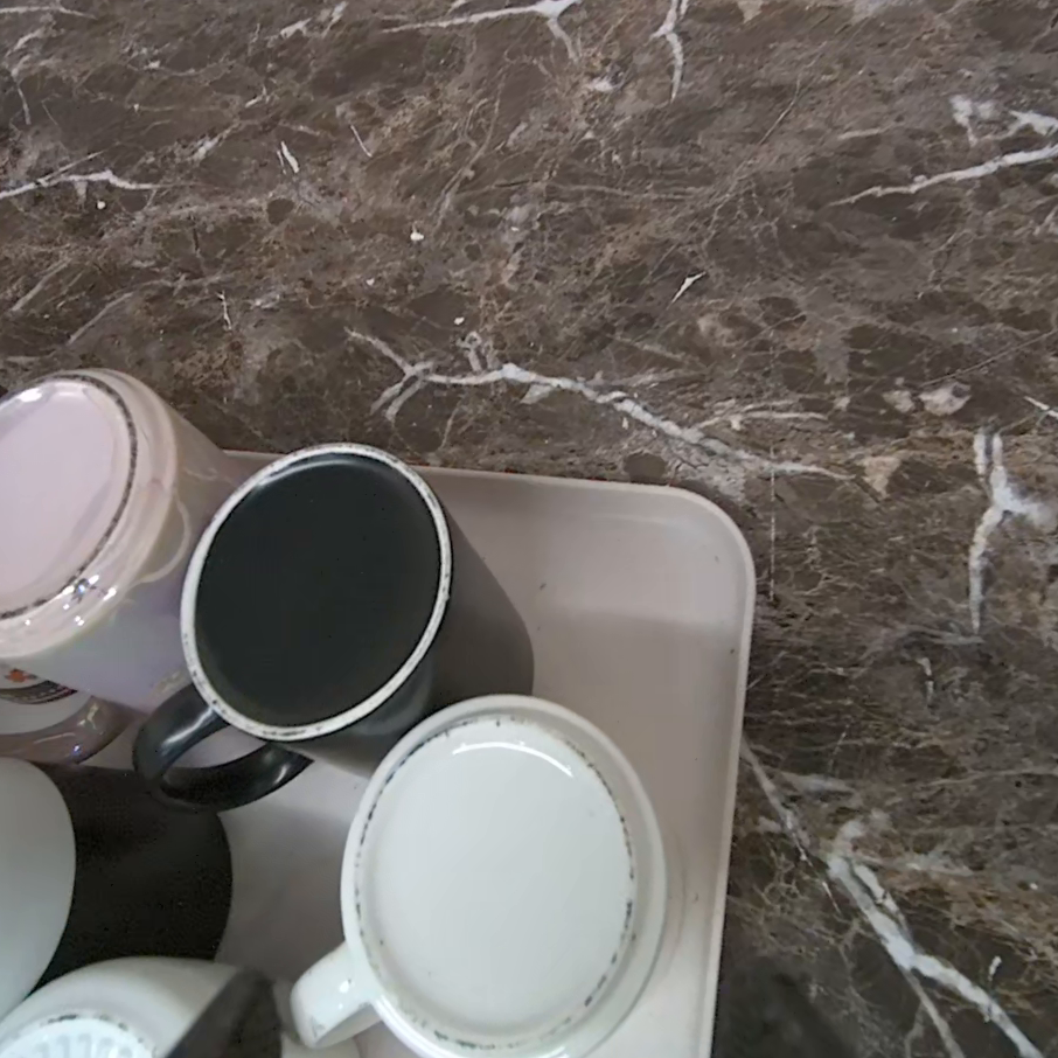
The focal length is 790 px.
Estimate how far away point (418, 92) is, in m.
0.422
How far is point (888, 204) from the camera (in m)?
0.325
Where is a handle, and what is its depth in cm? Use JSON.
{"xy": [229, 785], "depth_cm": 25.7}
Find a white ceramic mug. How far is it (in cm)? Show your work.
Position in the image: (501, 858)
Opposite edges: (347, 844), (658, 954)
Size in the image = √((658 − 347)² + (954 − 844)²) = 330 px
Physical size ≈ 7.9 cm
Distance = focal length × physical size ÷ size in the image = 790 × 7.9 ÷ 330 = 18.9 cm
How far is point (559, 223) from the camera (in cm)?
36.5
